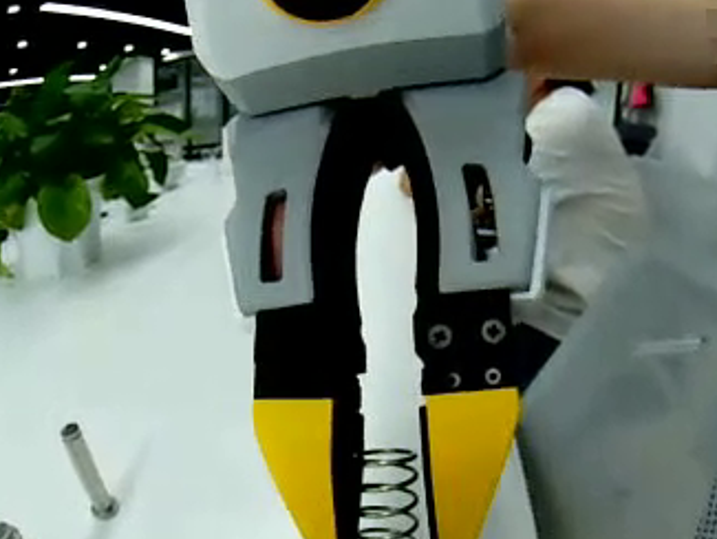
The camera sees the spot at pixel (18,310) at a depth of 19 inches.
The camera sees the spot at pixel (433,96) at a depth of 5 inches.
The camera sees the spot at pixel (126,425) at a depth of 11 inches.
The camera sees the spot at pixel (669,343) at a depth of 9 inches.
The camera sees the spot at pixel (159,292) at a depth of 20 inches.
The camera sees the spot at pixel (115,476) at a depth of 9 inches.
